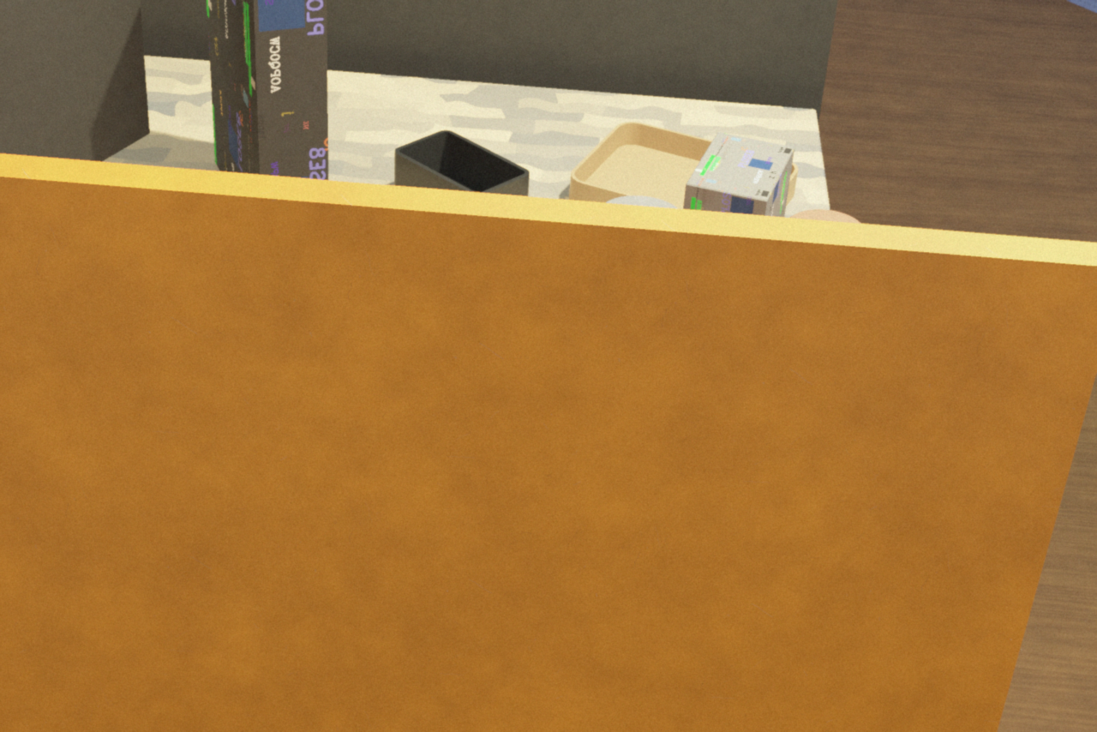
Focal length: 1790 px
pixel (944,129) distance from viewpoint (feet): 12.7
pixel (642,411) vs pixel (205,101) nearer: pixel (642,411)
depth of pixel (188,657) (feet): 3.0
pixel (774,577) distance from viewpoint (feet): 2.8
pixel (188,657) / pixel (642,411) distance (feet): 0.9
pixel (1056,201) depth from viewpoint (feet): 11.9
